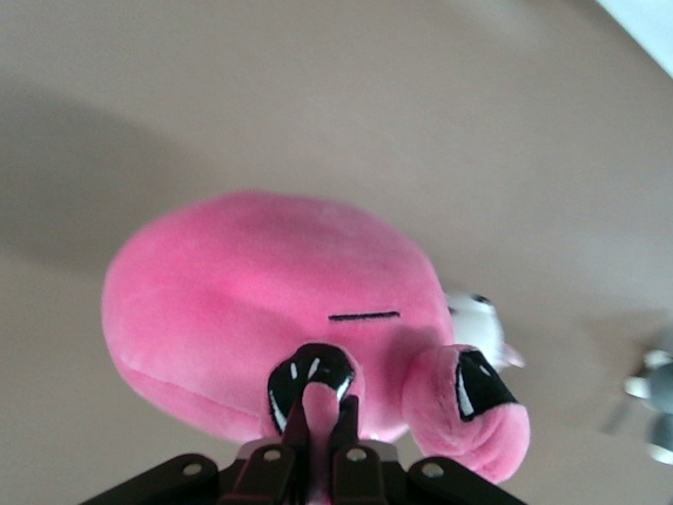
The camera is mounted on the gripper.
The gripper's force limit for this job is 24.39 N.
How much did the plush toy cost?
Can't tell from the photo
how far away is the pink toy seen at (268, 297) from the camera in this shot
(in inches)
8 inches
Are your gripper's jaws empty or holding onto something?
Holding part of a plush toy
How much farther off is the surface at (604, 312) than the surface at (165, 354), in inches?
24 inches
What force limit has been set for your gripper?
My gripper's force limit is 24.39 N.
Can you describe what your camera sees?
A pink plush toy with black patches and a stitched black line is at my black gripper, in front of a plain beige surface. Part of a white object shows behind it, and a blurry grey and white object is at the right edge.
